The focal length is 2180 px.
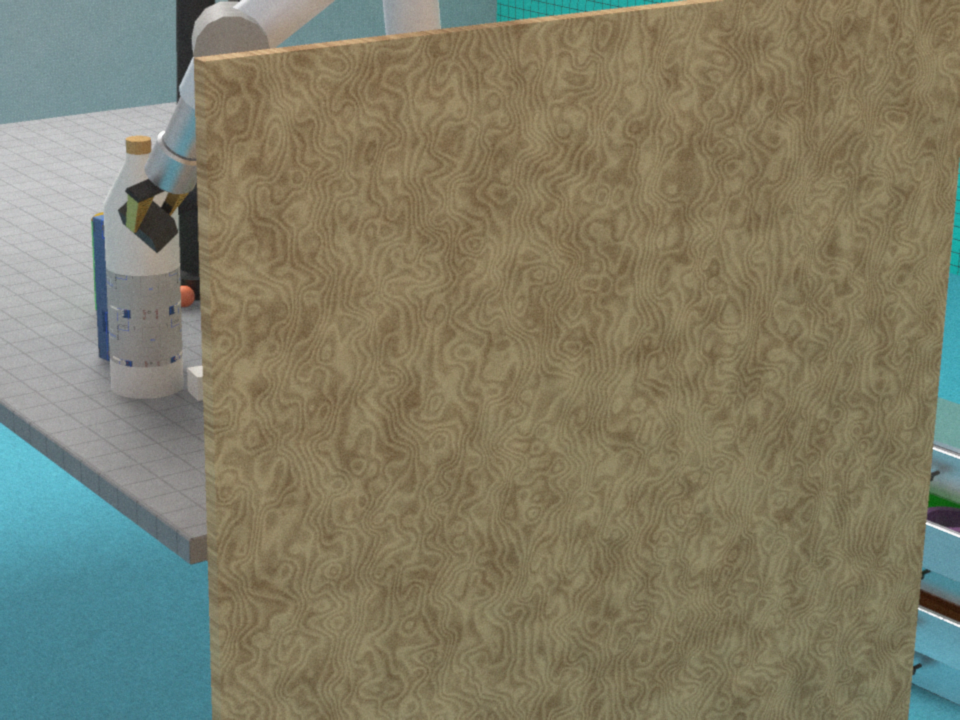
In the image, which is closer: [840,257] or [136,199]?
[136,199]

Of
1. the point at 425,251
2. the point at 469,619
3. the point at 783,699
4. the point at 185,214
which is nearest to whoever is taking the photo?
the point at 425,251

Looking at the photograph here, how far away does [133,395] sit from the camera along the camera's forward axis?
2.635 metres

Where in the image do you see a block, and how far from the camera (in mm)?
(154, 226), 2352 mm

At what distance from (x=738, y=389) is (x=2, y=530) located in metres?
2.305

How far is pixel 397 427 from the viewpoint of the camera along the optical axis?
7.431ft

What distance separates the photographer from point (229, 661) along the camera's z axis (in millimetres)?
2225

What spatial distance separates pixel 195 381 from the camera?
2.630 meters

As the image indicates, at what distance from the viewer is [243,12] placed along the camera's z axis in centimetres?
221.7

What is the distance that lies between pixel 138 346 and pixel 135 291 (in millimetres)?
69

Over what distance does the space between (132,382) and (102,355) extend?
0.151 m

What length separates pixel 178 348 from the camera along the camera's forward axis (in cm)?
264.5

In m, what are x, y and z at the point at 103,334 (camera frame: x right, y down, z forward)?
(-0.475, -0.032, 2.753)

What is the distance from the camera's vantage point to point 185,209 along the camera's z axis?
9.747 ft

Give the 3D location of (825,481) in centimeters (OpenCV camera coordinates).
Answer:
(42.4, 14.9, 267.5)

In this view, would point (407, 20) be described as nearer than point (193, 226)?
Yes

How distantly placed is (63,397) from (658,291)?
742 mm

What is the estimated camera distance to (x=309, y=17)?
7.387 ft
